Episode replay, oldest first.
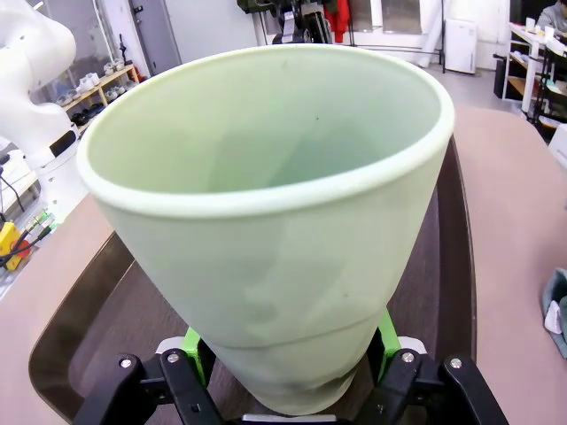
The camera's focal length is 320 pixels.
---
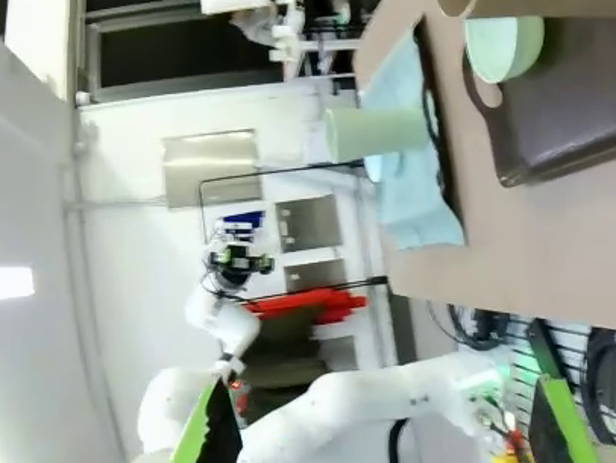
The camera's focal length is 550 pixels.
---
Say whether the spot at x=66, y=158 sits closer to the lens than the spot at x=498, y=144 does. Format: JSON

{"result": false}

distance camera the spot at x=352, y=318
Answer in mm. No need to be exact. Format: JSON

{"result_mm": 4523}

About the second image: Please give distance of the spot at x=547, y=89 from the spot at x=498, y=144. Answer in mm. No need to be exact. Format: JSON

{"result_mm": 111}

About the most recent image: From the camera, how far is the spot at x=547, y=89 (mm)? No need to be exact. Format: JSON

{"result_mm": 512}

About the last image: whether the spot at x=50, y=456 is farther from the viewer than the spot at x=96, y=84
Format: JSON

{"result": false}

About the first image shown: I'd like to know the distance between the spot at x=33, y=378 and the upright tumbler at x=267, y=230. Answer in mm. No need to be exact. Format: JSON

{"result_mm": 241}

